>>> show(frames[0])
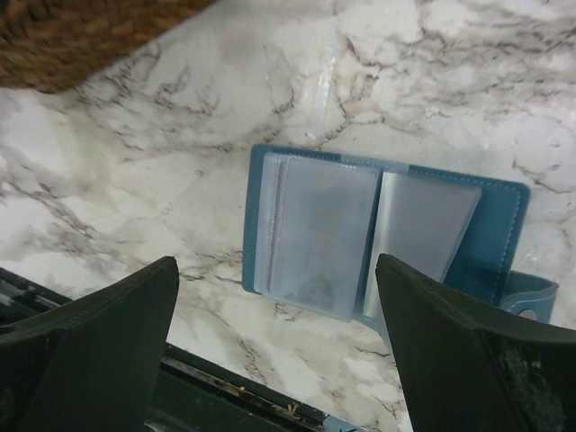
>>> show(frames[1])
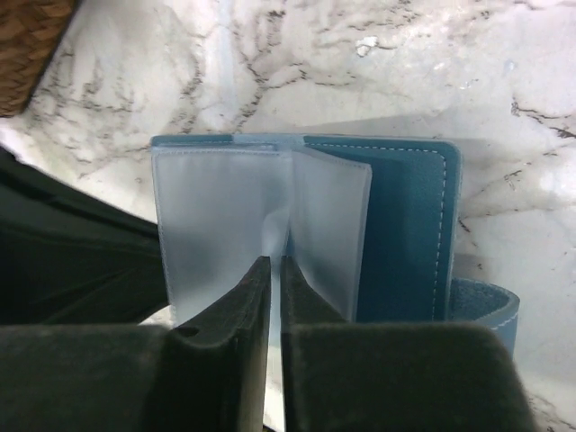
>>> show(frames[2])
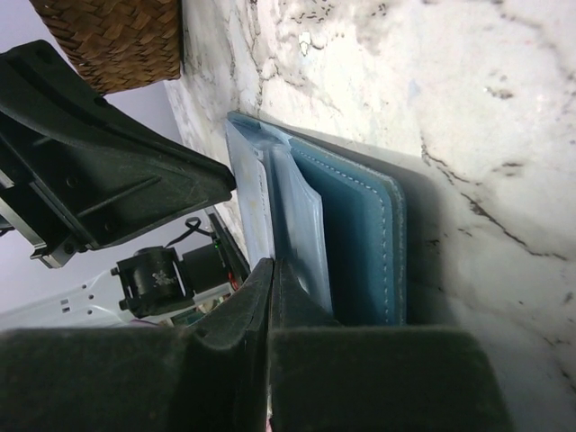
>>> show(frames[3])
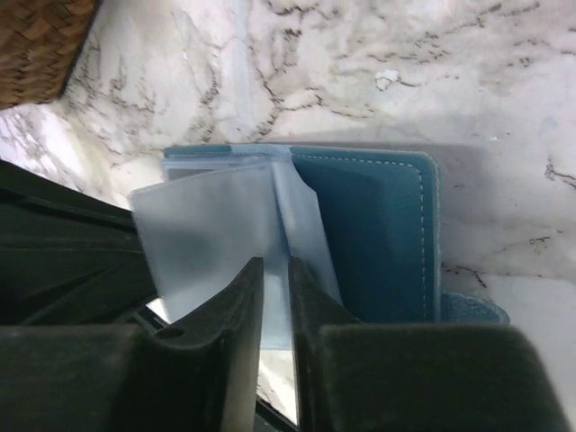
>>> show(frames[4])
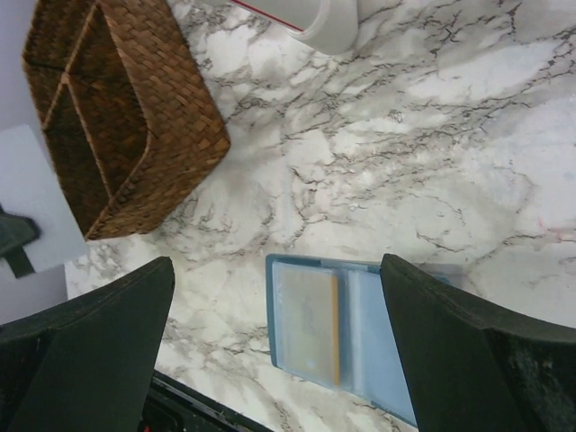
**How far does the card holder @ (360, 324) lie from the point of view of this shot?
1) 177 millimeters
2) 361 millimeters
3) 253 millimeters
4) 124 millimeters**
3

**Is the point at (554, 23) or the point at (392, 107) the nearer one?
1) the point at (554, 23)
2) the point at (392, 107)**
1

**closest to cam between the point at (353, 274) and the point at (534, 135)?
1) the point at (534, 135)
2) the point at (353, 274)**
1

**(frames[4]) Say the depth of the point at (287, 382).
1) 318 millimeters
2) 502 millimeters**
1

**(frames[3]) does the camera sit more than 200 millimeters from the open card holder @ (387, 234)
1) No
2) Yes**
1

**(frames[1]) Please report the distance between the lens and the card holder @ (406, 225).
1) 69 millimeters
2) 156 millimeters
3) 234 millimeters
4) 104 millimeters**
4

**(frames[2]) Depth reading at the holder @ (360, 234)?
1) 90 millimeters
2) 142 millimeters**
1

